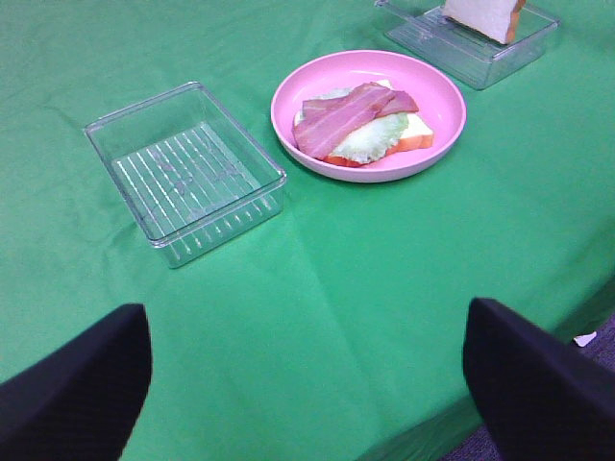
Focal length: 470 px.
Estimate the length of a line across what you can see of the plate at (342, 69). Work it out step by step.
Real size: about 20.7 cm
Opposite edges: (271, 116), (465, 116)
Size in the image = 465 - 271 = 194 px
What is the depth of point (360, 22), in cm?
69.5
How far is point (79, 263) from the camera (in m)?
0.44
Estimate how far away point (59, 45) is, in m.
0.69
